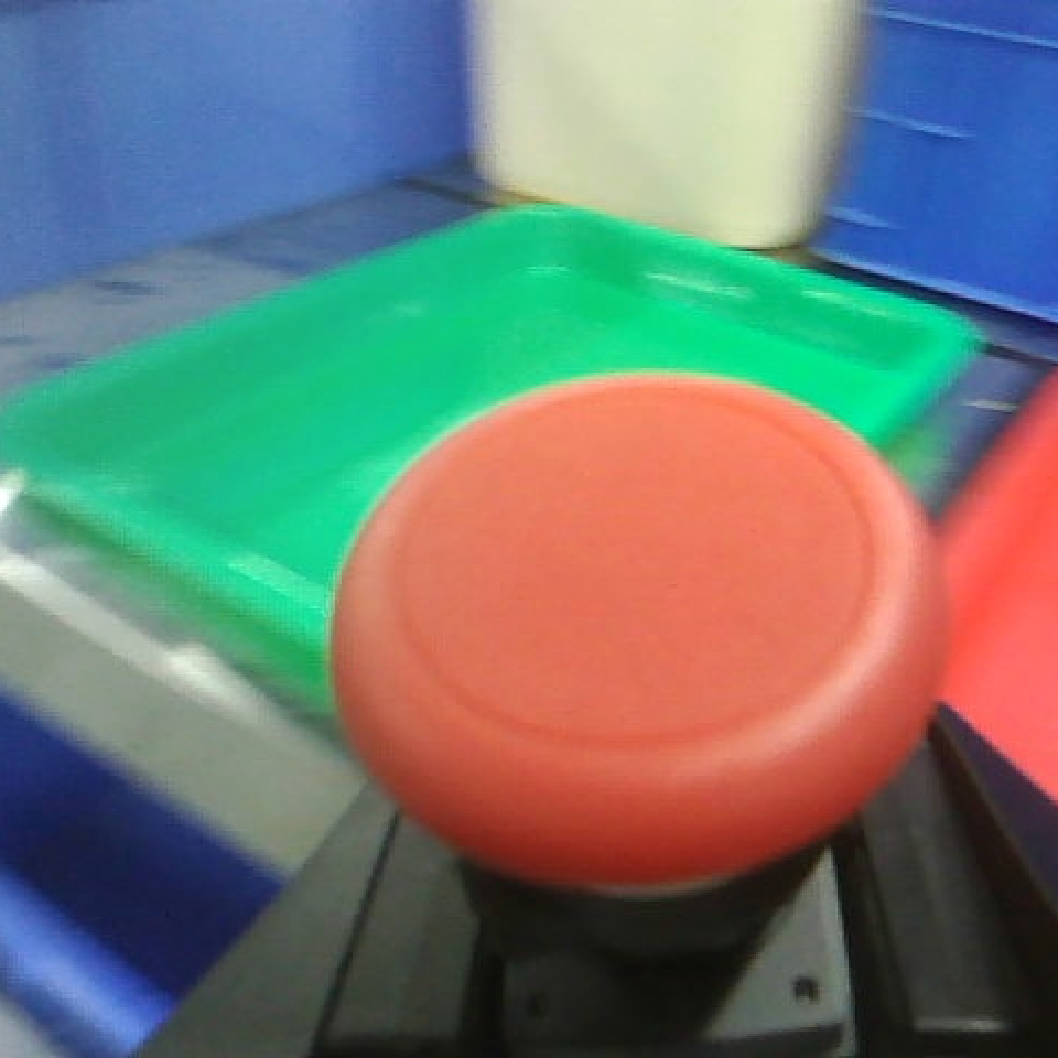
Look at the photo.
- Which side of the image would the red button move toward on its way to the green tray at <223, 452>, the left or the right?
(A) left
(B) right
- A
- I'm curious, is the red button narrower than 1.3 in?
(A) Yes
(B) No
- B
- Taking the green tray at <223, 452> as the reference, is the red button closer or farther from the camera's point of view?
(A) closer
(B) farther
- A
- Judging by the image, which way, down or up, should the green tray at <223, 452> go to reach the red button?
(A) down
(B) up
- A
